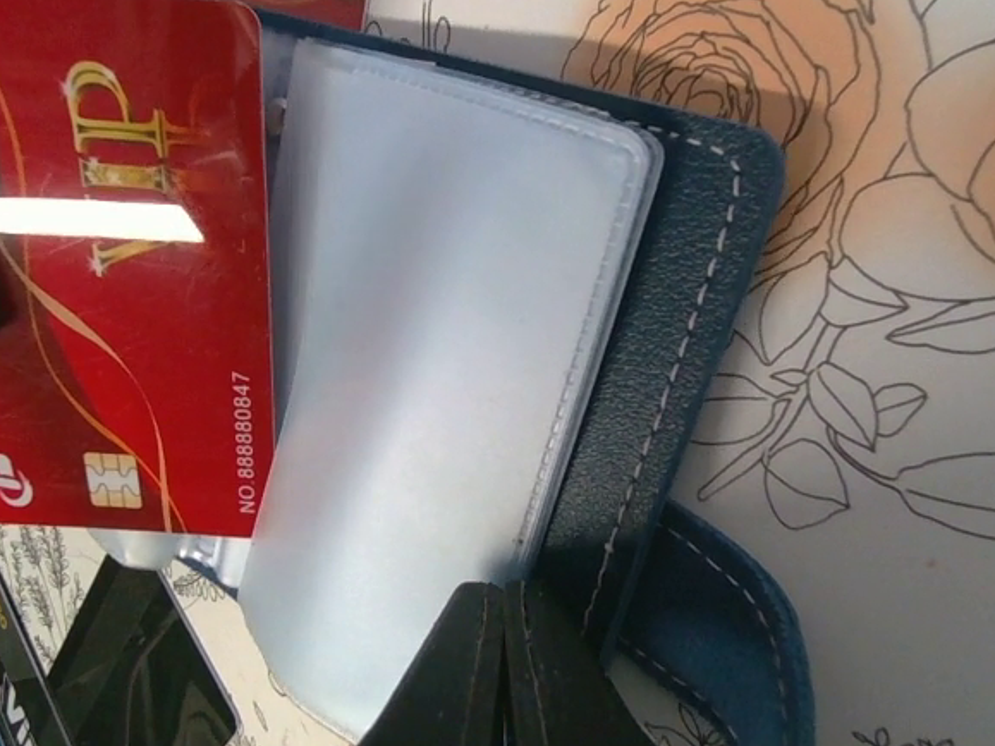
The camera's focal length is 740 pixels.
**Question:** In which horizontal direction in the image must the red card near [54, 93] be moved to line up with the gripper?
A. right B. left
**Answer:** A

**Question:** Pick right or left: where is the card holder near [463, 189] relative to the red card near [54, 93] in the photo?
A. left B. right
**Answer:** B

